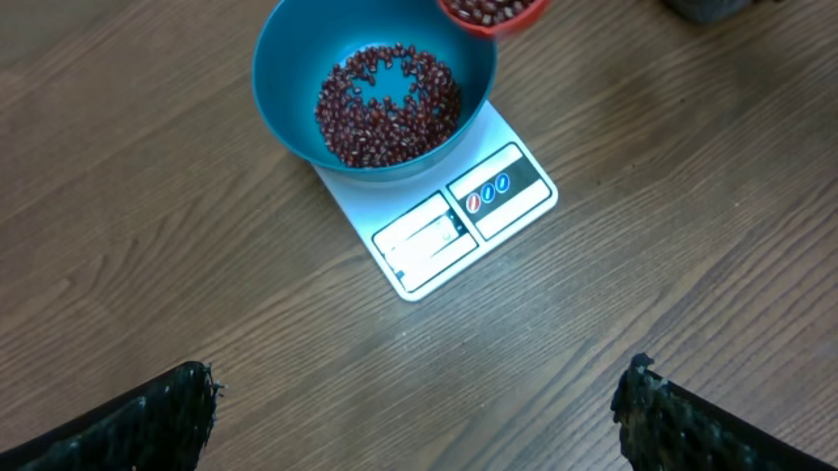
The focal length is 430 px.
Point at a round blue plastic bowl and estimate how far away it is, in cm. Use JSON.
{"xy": [316, 32], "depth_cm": 33.4}
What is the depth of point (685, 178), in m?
0.351
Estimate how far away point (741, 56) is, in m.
0.371
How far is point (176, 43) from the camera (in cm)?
43.7
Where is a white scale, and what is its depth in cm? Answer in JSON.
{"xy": [435, 217], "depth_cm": 34.3}
